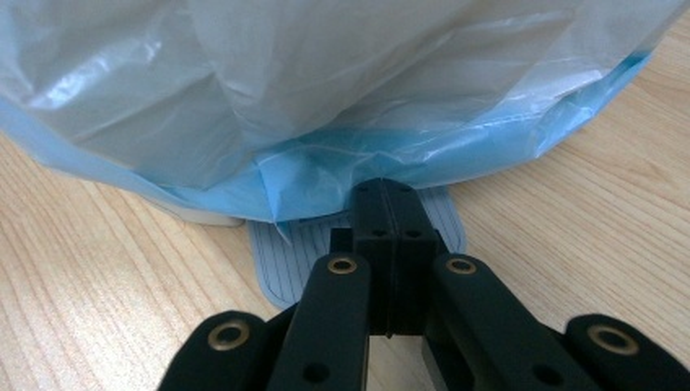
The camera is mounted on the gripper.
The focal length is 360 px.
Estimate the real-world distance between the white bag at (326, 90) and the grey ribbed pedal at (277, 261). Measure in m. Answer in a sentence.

The distance is about 0.069 metres.

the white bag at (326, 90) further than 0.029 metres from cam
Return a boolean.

True

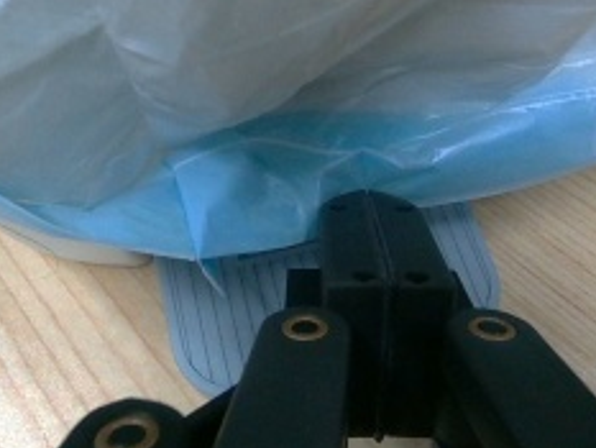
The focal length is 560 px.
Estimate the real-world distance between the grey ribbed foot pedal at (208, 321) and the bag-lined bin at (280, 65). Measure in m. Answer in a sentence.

The distance is about 0.057 metres.

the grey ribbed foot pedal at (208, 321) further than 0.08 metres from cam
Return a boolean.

True

